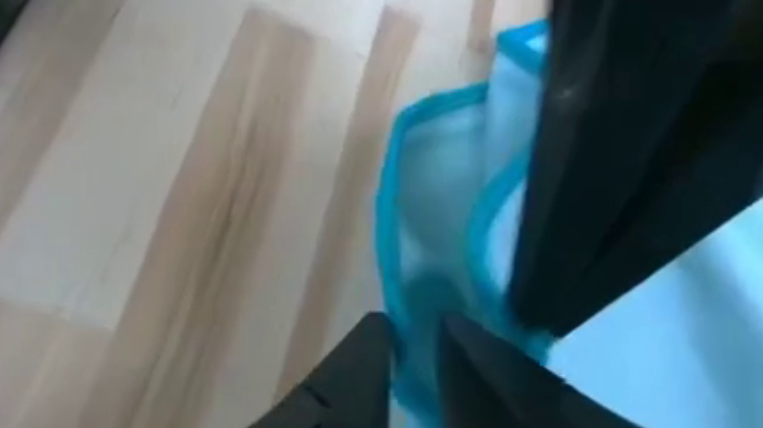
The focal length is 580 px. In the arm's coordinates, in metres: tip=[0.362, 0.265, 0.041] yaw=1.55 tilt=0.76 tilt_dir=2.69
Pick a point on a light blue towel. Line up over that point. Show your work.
Light blue towel: at (755, 352)
Where the gripper would land: (319, 360)
Error right in the picture ≈ 0.177 m
Error up in the picture ≈ 0.010 m
Picture right, in the arm's axes = (cos(yaw), sin(yaw)) = (cos(1.55), sin(1.55)) = (0.021, 1.000)
Picture up, in the arm's axes = (-sin(yaw), cos(yaw)) = (-1.000, 0.021)
Move = error right * picture right + error up * picture up = 0.177 * (0.021, 1.000) + 0.010 * (-1.000, 0.021) = (-0.006, 0.177) m
Target = tip + move = (0.362, 0.265) + (-0.006, 0.177) = (0.356, 0.442) m
Distance to move = sqrt((-0.006)^2 + 0.177^2) = 0.177 m
Lined up to begin with (within 0.02 m)? 0.177 >= 0.02, so no
